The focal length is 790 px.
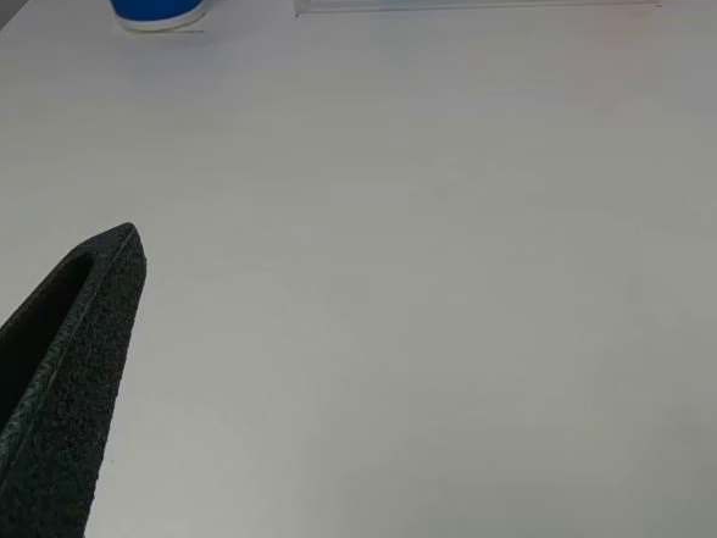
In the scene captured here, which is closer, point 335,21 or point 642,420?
point 642,420

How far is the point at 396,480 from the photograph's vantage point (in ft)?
0.84

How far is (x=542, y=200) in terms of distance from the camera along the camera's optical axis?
1.176 ft

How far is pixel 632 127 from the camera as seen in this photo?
1.312 feet

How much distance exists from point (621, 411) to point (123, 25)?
16.30 inches

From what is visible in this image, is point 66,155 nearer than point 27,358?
No

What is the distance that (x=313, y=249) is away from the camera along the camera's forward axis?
13.58 inches

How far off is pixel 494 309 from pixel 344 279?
6.4 centimetres

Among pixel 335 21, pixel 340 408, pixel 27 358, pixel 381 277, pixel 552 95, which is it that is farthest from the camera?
pixel 335 21

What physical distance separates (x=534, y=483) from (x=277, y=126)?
24.9 cm

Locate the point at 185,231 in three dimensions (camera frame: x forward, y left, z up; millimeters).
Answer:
(363, 78, 17)

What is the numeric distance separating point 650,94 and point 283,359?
0.26 meters

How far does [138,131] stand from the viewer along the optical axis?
0.43 metres

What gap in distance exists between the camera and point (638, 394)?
272mm

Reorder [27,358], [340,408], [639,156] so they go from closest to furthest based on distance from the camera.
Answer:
1. [27,358]
2. [340,408]
3. [639,156]

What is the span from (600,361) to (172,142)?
0.825 ft

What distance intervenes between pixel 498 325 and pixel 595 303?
4.1 centimetres

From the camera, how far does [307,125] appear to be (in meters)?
0.42

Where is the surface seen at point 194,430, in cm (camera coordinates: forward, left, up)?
(27.8, 5.7, -5.6)

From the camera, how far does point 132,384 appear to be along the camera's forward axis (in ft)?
0.97

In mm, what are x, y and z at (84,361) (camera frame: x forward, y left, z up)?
(98, 33, -11)

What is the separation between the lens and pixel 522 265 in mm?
328
